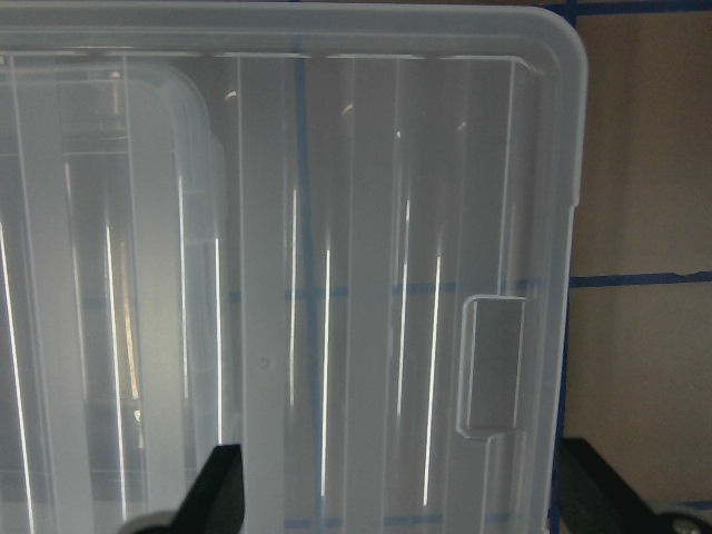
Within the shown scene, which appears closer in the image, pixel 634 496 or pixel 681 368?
pixel 634 496

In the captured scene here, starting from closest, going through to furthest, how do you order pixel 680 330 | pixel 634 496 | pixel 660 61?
1. pixel 634 496
2. pixel 660 61
3. pixel 680 330

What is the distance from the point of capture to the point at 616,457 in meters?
0.513

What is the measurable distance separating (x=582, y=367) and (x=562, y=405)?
42 millimetres

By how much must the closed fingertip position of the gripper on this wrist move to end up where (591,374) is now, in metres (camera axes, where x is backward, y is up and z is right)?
(-0.339, -0.048, 0.211)

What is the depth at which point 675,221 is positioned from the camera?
474 millimetres

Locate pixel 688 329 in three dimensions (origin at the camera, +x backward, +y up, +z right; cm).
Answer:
(-49.2, -6.4, 31.2)

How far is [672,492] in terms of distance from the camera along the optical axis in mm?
520

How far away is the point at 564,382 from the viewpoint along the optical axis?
0.500 metres

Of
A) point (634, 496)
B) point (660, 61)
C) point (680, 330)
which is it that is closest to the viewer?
point (634, 496)

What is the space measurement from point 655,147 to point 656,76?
0.203 ft

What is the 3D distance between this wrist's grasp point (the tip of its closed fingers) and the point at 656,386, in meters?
0.444

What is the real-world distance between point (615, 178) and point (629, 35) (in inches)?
4.88

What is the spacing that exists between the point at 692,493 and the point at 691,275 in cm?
22.8

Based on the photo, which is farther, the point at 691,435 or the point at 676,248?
the point at 691,435

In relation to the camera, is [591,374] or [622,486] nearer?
[622,486]

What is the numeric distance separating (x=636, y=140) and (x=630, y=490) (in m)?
0.425

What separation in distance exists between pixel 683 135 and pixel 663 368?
221mm

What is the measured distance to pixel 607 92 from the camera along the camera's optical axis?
45.5 cm

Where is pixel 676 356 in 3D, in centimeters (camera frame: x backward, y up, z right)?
(-49.6, -9.0, 30.4)

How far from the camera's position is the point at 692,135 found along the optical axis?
1.514ft

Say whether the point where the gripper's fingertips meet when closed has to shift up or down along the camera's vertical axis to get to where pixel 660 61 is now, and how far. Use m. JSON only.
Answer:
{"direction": "up", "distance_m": 0.238}

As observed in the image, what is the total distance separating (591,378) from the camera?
49.9 cm

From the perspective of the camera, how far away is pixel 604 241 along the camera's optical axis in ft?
1.565

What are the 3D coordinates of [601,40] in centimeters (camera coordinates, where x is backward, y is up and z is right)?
(-44.7, 19.5, 20.8)

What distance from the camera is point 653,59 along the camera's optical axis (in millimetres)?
451

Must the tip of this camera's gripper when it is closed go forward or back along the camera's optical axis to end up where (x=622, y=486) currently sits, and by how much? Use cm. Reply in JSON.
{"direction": "back", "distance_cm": 4.2}
